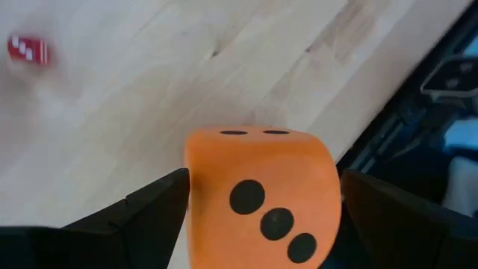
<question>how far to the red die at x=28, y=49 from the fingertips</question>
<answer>The red die at x=28, y=49 lies roughly 14.3 cm from the fingertips.</answer>
